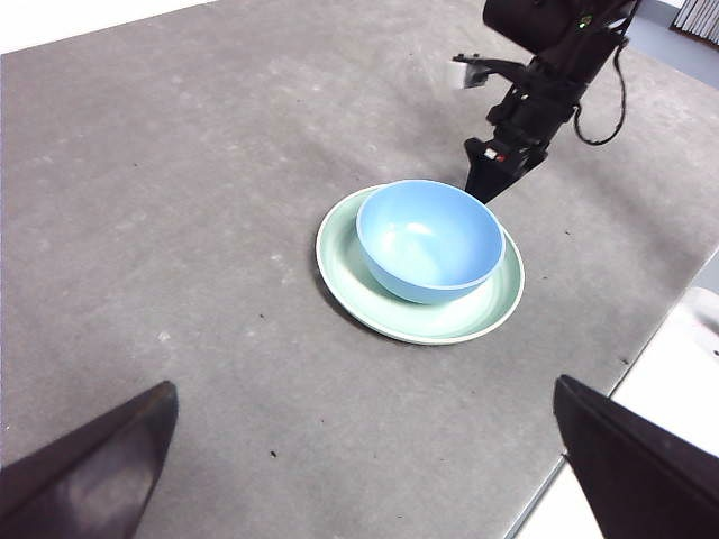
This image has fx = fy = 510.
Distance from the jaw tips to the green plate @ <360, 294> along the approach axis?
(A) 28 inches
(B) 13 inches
B

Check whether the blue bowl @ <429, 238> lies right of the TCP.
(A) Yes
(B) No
A

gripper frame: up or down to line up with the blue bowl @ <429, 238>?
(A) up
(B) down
B

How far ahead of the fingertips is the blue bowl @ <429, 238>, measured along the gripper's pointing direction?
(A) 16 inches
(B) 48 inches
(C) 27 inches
A

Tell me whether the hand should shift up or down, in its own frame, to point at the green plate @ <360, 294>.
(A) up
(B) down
B

